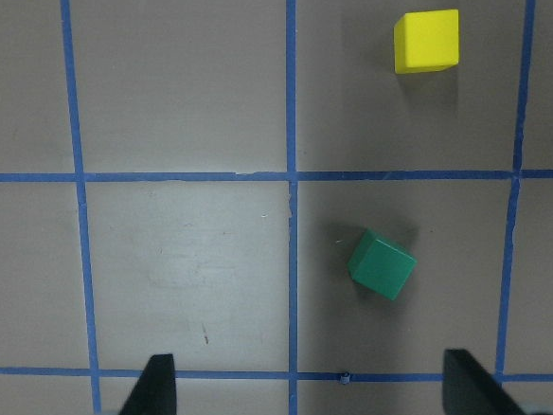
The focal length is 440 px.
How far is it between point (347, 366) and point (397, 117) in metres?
0.293

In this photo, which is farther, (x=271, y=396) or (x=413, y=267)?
(x=271, y=396)

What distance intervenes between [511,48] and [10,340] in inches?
25.98

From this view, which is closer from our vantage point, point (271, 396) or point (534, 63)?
point (534, 63)

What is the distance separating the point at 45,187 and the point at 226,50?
25.6 centimetres

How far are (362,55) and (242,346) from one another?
356 millimetres

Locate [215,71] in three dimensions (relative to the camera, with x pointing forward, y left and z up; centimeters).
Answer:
(46.7, 6.5, 14.6)

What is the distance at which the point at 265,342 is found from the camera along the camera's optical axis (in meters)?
0.521

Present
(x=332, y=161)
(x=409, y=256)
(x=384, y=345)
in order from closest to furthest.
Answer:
(x=409, y=256) → (x=332, y=161) → (x=384, y=345)

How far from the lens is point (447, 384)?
144 millimetres

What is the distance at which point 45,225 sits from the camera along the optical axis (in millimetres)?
504

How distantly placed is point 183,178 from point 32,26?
0.228 m

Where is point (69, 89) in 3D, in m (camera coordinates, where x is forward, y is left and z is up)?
(0.475, 0.226, 0.129)

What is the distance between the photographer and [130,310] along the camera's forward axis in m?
0.519

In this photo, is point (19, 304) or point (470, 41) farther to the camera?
point (19, 304)

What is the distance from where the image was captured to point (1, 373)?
0.540 metres

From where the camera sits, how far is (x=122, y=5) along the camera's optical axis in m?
0.457

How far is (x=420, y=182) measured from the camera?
0.481 m

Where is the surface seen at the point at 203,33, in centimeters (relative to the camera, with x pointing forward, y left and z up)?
(46.0, 7.8, 18.4)

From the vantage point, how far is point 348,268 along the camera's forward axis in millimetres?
500

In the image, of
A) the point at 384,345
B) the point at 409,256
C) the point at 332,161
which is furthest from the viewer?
the point at 384,345

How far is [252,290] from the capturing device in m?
0.510

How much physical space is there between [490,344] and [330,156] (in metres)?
0.288
